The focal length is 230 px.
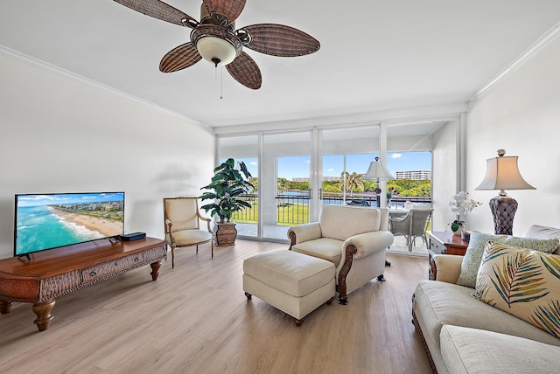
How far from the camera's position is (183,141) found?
14.2ft

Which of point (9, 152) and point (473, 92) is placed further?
point (473, 92)

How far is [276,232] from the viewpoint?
523cm

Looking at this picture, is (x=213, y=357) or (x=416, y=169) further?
(x=416, y=169)

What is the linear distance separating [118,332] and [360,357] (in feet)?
5.92

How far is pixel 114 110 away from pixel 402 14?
3.48 meters

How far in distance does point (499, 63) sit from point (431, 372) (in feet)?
9.47

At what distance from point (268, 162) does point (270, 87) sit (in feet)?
8.29

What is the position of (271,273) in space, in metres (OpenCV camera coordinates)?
(-0.07, 0.75, 2.03)

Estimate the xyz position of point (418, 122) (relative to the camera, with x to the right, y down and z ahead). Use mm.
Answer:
(2216, -1028, 3727)

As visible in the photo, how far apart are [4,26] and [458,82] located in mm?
4461

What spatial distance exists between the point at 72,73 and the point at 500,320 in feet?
14.0

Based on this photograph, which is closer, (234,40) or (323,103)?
(234,40)

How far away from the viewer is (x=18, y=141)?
234 cm

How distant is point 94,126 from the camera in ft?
9.66

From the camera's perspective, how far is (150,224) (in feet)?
12.3

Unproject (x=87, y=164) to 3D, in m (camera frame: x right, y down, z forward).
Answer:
(-2.39, -0.28, 2.89)

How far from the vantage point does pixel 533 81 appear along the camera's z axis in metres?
2.13

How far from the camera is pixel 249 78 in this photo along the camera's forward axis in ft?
6.03

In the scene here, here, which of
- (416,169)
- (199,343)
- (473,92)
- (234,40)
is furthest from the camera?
(416,169)

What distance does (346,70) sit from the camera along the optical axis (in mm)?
2537

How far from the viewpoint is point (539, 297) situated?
3.82ft

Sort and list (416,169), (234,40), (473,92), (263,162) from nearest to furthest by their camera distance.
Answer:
(234,40), (473,92), (416,169), (263,162)
